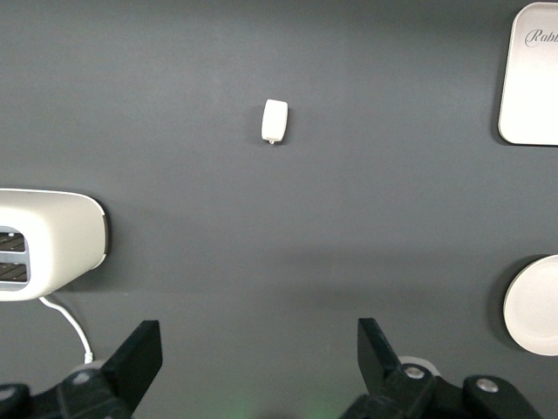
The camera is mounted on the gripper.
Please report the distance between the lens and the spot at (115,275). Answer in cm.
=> Depth: 61.1 centimetres.
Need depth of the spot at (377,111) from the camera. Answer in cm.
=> Roughly 56.7 centimetres from the viewpoint.
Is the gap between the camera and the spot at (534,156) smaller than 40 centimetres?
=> Nope
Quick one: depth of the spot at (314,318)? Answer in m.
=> Around 0.633 metres.
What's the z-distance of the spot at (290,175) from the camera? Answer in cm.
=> It's about 58.5 centimetres away.
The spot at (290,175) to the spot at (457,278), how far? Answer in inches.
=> Just about 14.3 inches.
